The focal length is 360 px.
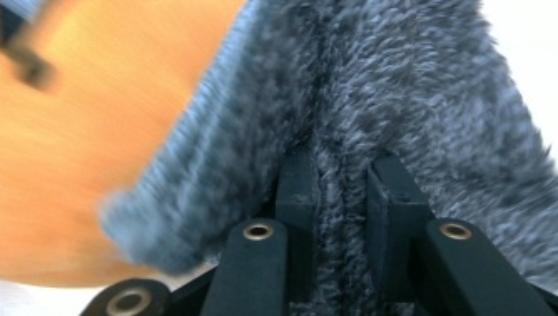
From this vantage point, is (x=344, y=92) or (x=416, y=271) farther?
(x=344, y=92)

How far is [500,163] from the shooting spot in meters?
0.123

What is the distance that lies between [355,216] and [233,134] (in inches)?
1.47

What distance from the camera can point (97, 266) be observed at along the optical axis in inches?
3.82

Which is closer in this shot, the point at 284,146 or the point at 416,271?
the point at 416,271

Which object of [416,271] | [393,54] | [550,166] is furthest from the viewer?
[550,166]

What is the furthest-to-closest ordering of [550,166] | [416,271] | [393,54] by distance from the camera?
1. [550,166]
2. [393,54]
3. [416,271]

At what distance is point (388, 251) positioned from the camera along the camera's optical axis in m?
0.077

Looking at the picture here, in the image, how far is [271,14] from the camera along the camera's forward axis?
8.9 cm

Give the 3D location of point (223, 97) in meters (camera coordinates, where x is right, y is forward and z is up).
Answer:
(-0.013, 0.088, 0.014)

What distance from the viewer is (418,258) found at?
0.242ft

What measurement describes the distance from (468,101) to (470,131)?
1.1 cm

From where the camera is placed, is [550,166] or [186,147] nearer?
[186,147]

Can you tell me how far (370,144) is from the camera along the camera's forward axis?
0.097 m

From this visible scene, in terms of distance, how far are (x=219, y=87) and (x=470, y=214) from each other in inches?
3.73

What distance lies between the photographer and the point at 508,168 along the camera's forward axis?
123mm

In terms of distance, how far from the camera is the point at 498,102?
12.3 cm

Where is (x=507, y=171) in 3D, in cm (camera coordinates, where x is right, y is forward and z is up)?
(8.1, 12.3, -0.5)

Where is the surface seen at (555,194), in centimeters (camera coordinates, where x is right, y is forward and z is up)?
(9.5, 11.8, -1.3)

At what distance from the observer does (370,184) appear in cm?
8.9

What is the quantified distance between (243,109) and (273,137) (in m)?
0.011
